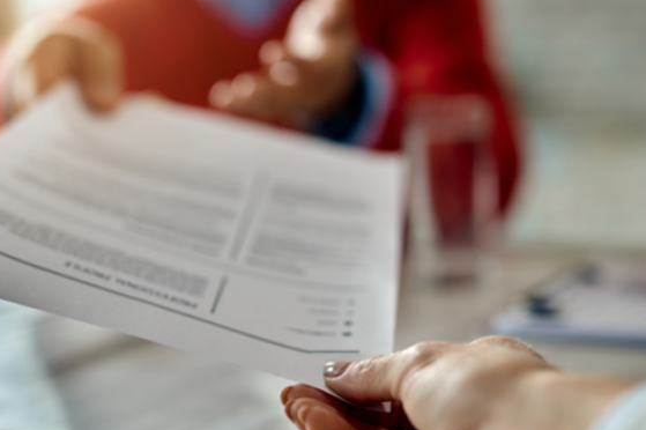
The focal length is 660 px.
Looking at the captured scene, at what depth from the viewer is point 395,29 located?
4.07ft

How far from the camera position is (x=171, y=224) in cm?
37

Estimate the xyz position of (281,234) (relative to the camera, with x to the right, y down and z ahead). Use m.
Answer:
(-0.02, 0.01, 0.39)

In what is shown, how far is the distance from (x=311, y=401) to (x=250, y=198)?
0.77 ft

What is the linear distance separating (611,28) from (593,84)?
249 millimetres

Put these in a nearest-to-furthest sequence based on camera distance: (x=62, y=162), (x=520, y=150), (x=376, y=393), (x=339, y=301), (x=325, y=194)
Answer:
(x=376, y=393), (x=339, y=301), (x=62, y=162), (x=325, y=194), (x=520, y=150)

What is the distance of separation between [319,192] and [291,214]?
0.06 meters

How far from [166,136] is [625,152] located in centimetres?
283

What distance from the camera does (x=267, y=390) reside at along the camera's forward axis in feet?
1.24

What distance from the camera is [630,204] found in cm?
254

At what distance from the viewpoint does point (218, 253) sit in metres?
0.34

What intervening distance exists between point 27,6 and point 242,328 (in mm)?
3105

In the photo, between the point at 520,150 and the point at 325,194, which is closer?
the point at 325,194

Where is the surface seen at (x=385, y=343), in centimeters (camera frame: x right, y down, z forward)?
(3, 5, 27)

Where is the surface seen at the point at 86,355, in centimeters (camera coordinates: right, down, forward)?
(-16, 10, 46)

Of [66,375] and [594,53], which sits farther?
[594,53]

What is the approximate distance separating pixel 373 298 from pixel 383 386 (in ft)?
0.34

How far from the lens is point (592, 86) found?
298 centimetres

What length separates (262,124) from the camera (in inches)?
38.1

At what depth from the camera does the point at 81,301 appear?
0.86 ft

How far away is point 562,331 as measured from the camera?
17.5 inches

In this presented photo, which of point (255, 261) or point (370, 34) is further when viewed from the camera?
point (370, 34)

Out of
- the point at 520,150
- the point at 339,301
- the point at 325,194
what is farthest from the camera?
the point at 520,150
